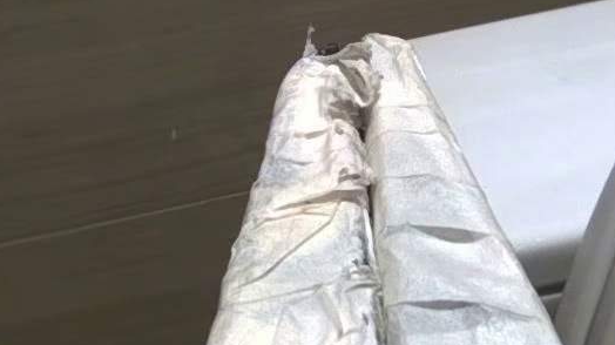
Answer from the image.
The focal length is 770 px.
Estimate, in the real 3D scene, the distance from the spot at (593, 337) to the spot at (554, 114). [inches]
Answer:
About 4.7in apart.
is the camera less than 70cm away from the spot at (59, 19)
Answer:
yes
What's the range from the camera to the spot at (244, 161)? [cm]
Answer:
Roughly 59.3cm.
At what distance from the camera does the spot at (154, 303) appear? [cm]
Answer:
The depth is 66.2cm.
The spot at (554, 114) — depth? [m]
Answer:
0.371m.
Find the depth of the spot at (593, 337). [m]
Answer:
0.294m from the camera.
